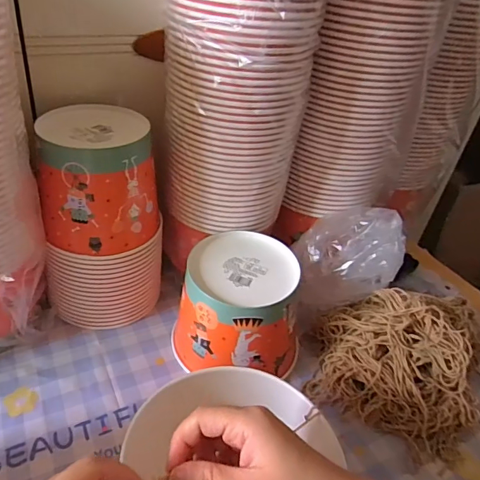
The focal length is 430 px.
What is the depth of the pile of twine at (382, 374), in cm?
53.3
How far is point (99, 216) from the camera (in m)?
0.489
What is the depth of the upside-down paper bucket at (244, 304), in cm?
52.9
